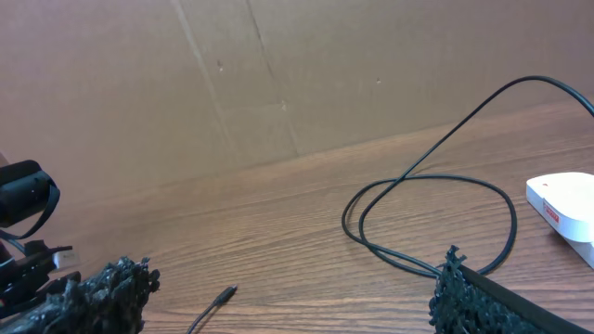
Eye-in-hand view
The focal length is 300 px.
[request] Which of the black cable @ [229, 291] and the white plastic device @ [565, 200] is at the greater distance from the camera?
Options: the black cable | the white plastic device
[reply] the black cable
